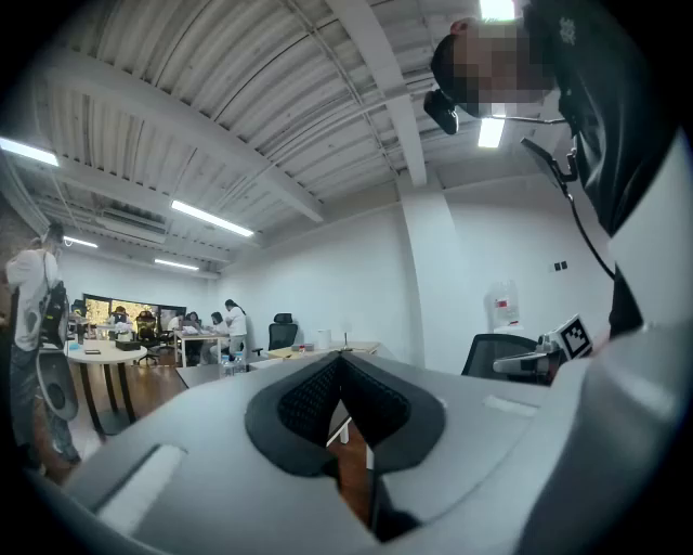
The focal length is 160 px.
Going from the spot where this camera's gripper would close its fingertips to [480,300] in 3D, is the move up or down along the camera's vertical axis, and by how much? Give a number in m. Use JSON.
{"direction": "down", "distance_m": 0.247}

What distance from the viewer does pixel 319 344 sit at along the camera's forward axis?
1762 millimetres

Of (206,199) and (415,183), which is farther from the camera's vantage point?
(206,199)

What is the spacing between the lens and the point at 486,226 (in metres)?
1.52

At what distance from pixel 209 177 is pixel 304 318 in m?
2.50

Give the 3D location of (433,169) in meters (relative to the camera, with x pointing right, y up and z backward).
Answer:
(1.180, 1.329, -1.722)

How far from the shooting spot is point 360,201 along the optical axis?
2.32 meters

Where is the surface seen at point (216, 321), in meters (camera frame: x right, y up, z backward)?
(-2.553, -0.979, -2.789)

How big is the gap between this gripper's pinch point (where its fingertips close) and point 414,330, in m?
1.97

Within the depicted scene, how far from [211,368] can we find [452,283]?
2234mm

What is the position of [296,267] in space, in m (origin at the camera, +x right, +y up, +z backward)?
(-0.790, 0.110, -2.798)

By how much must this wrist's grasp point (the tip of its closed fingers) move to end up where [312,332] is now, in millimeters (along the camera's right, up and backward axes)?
(-456, -858, -2319)

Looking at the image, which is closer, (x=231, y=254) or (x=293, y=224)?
(x=293, y=224)

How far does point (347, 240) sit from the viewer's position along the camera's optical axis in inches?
94.93

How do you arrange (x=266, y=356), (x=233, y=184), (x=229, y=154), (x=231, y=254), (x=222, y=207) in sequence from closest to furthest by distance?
(x=229, y=154) < (x=233, y=184) < (x=222, y=207) < (x=266, y=356) < (x=231, y=254)

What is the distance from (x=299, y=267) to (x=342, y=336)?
4.467 ft

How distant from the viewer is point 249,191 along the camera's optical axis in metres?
2.09

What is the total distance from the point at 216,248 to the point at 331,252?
3.34m

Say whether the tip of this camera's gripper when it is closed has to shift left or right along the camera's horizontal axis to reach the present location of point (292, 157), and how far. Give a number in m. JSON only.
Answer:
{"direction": "left", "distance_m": 0.586}

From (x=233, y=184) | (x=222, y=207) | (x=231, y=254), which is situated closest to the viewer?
(x=233, y=184)

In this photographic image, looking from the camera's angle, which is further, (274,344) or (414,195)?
(274,344)

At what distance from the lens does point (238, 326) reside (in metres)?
2.66

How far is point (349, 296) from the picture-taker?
224.2 centimetres

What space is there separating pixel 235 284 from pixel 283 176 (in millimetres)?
3081

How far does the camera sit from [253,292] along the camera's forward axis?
128.72 inches

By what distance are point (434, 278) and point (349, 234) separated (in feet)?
4.45

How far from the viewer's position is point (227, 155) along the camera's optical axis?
3.851 feet
